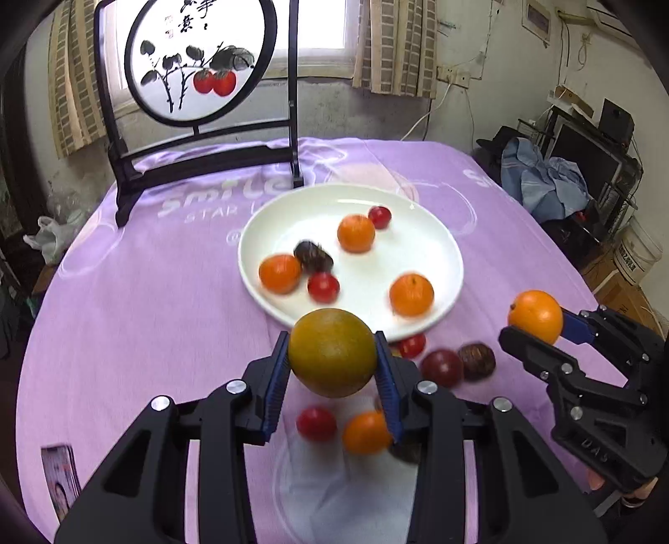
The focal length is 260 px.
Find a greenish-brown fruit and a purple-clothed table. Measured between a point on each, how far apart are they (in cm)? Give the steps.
Greenish-brown fruit: at (332, 352), depth ~ 9.5 cm
Purple-clothed table: at (138, 301), depth ~ 24.7 cm
Gap across the image ~ 23.4 cm
Depth gap = 24.7 - 9.5 = 15.2 cm
Distance = sqrt(gap across the image**2 + depth gap**2) = sqrt(23.4**2 + 15.2**2) = 27.9 cm
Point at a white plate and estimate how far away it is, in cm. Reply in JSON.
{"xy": [443, 247], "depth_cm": 30.2}
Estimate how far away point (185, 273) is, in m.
0.281
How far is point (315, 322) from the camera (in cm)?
10.2
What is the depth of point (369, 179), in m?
0.425
